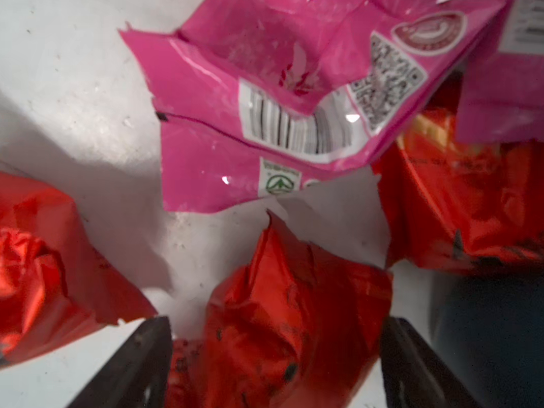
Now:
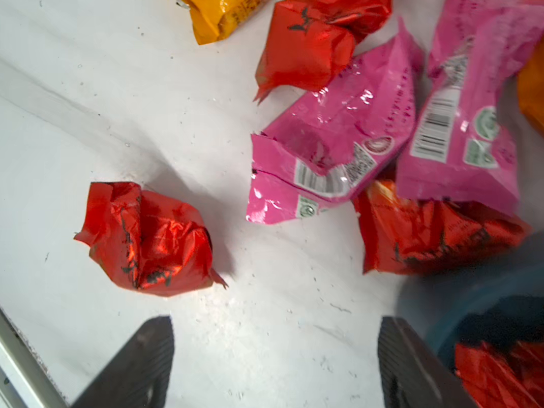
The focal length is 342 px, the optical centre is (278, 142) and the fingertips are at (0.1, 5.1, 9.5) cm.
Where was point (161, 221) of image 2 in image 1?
out of view
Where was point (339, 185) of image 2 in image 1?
[343, 132]
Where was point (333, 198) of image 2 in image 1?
[331, 164]
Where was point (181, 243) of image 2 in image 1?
[25, 278]
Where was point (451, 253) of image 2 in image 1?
out of view
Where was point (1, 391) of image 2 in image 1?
out of view
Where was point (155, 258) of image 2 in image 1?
out of view
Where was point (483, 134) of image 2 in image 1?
out of view
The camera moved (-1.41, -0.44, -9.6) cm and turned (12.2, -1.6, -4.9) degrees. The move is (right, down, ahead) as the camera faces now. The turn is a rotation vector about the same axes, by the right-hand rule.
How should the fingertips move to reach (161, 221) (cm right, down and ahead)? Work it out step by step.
Match in image 1: out of view, so can't triangulate
Depth ≈ 18.4 cm
Right of the camera ≈ -6.3 cm
Down from the camera ≈ 4.0 cm
From the fingertips = (right, down, depth) − fingertips = (-6.3, 4.0, 18.4) − (0.1, 5.1, 9.5) = (-6.4, -1.1, 8.9) cm
If I closed now, would that point be between the fingertips? no
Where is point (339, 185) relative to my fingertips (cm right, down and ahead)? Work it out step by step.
Match in image 1: (343, 132)
Lens distortion: small, but non-square pixels can throw off triangulation
Depth ≈ 17.1 cm
Right of the camera ≈ 3.0 cm
Down from the camera ≈ 2.0 cm
From the fingertips = (right, down, depth) − fingertips = (3.0, 2.0, 17.1) − (0.1, 5.1, 9.5) = (2.9, -3.1, 7.6) cm
If I closed now, would that point be between the fingertips? no
